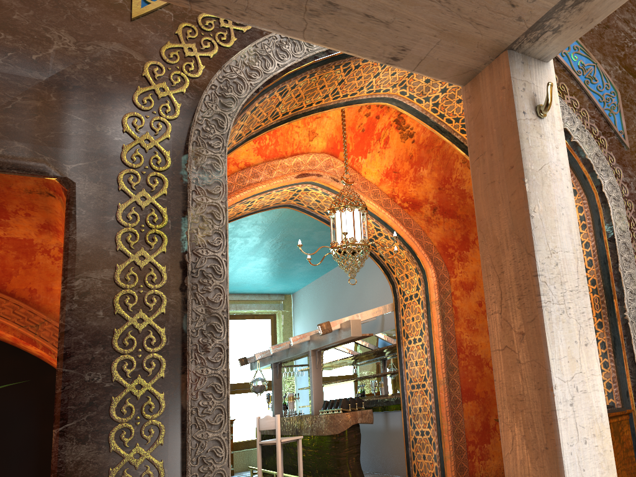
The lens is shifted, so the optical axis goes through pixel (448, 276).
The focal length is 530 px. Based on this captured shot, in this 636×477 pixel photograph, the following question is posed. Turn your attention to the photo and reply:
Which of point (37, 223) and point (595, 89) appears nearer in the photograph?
point (37, 223)

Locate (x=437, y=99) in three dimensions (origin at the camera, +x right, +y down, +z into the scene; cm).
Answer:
(-11, -179, 536)

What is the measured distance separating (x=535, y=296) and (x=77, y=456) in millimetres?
2387

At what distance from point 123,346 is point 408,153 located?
5.60 meters

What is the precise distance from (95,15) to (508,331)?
3.11 meters

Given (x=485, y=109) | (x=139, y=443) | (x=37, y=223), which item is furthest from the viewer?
(x=37, y=223)

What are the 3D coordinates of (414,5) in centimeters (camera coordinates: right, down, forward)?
(-10, -75, 146)

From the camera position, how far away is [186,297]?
297 centimetres

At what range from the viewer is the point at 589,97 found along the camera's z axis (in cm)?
564

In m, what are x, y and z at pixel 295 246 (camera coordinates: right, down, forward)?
(-2.91, -0.59, 10.27)

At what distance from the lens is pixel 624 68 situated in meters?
6.18

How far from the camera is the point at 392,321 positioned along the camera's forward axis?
391 inches

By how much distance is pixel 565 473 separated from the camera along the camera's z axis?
1.43 meters

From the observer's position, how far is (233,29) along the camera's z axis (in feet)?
11.4

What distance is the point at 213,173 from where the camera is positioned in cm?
311

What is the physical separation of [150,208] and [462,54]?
2.15 metres

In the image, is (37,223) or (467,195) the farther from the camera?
(467,195)

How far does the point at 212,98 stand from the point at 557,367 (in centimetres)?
280

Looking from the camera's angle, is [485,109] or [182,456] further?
[182,456]

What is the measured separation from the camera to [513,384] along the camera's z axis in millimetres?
1605

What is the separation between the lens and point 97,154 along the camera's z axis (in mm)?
2880

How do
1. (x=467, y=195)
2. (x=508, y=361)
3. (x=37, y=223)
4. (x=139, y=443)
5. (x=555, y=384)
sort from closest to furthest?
(x=555, y=384), (x=508, y=361), (x=139, y=443), (x=37, y=223), (x=467, y=195)

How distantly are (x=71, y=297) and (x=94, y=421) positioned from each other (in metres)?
0.64
